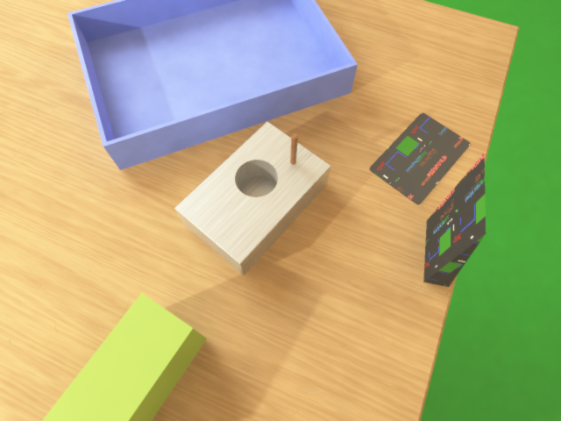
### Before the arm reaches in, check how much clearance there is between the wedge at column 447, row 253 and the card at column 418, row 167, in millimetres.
15 mm

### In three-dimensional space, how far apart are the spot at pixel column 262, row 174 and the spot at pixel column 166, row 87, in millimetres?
140 mm

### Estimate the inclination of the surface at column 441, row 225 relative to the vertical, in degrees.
0 deg

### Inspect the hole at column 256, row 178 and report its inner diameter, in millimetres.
34 mm

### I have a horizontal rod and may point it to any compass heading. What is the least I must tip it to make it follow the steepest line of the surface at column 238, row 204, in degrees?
0 deg

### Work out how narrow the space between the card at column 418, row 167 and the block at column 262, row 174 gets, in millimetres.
41 mm

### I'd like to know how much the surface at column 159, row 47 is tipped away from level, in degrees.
0 deg

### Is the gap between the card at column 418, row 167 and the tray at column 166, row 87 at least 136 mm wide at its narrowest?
nope

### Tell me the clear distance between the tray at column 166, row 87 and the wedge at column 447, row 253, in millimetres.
147 mm

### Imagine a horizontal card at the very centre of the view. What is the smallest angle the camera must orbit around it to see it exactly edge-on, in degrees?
65 deg

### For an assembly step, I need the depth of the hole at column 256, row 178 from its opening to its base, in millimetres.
27 mm

